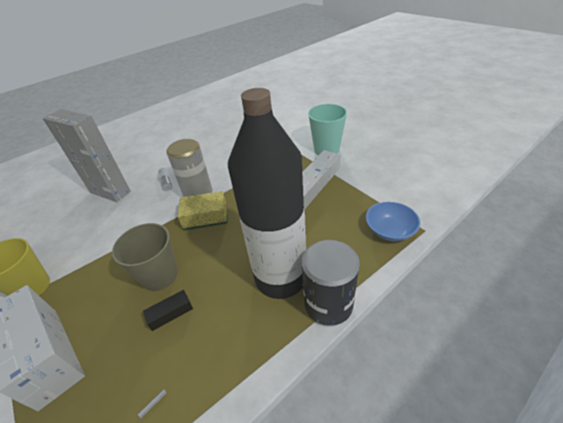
In the real scene, point (369, 75) and the sponge at (202, 211) are separated by 82.1 centimetres, point to point.
Point (369, 75) has a depth from the camera of 110.8 centimetres.
When the battery at (164, 179) and the cup at (22, 270) are compared by camera distance, the farther is the battery.
Seen from the camera, point (462, 29) lies at a depth of 138.0 centimetres.
Straight-line distance, point (43, 170) to the cup at (22, 270): 44.2 centimetres.
The estimated distance from the box at (34, 351) to the battery at (164, 179) is 41.5 centimetres.
